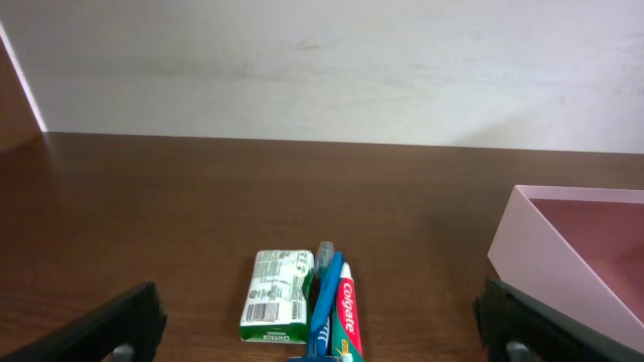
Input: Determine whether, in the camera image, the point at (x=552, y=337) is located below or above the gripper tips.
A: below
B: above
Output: A
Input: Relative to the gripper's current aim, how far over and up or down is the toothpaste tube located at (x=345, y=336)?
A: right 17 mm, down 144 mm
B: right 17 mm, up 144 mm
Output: A
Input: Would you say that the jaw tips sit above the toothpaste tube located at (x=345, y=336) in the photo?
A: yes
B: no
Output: A
